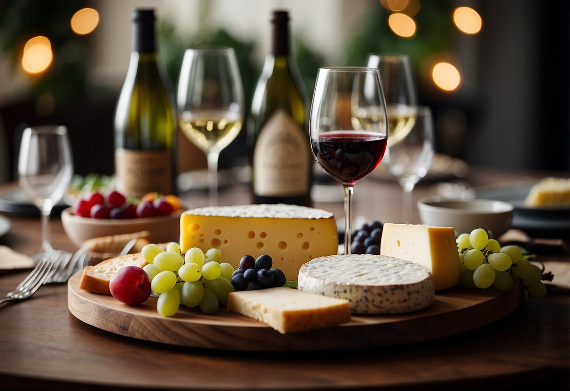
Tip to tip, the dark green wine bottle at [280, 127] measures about 0.9 feet.
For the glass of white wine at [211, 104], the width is 0.3 feet.
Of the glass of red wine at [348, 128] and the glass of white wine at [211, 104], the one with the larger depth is the glass of white wine.
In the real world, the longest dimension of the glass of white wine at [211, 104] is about 0.7 feet.
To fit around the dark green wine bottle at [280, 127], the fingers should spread 0.3 feet.
